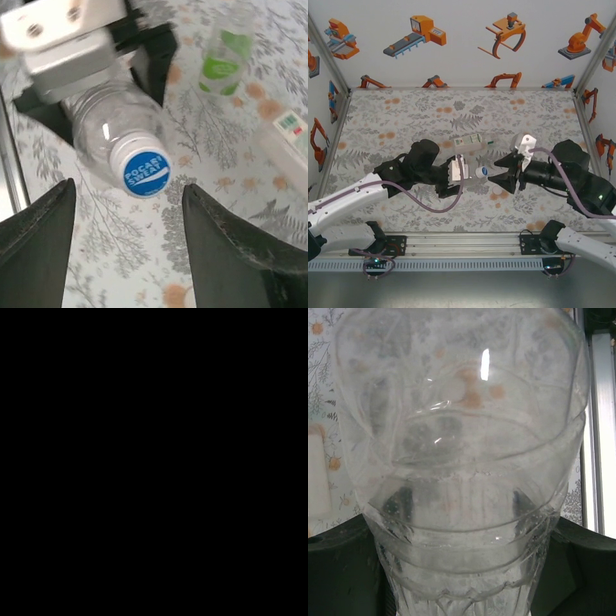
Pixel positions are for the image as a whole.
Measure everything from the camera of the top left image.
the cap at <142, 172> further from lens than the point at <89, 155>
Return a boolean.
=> false
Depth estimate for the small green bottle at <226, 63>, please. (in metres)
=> 0.474 m
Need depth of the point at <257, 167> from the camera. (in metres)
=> 0.520 m
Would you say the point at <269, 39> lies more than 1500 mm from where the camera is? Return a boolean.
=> false
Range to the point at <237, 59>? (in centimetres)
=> 46.8 cm
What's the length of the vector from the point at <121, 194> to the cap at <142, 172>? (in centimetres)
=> 31.3 cm
